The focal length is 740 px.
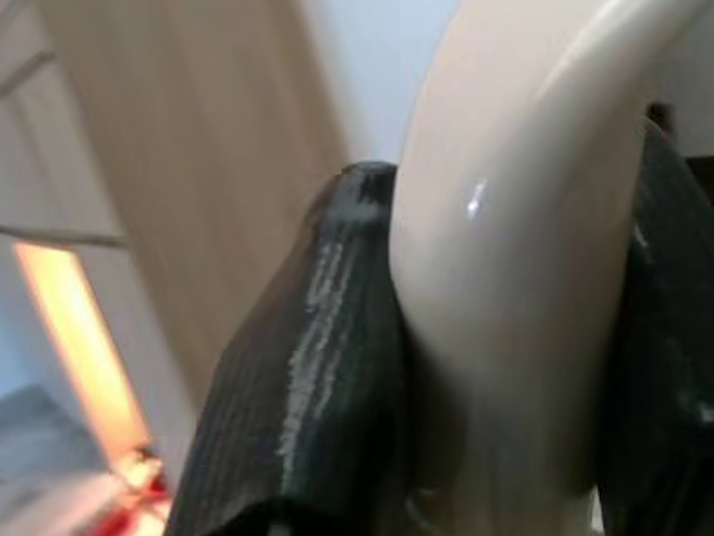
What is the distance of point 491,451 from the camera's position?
0.220 feet

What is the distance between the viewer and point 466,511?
0.07 metres

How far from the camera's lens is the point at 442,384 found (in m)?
0.07

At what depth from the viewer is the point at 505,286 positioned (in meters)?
0.06

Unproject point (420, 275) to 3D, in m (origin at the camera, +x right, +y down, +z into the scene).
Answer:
(0.006, 0.001, 0.065)

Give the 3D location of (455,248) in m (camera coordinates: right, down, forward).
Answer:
(0.008, -0.002, 0.061)

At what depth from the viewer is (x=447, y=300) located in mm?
64

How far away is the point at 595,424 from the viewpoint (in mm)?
67

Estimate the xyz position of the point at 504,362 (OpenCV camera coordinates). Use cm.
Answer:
(1.3, 0.8, 6.4)

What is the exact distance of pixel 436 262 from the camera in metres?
0.06

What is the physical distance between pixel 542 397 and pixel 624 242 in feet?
0.05

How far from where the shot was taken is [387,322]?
0.07m

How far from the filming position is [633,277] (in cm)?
6.1
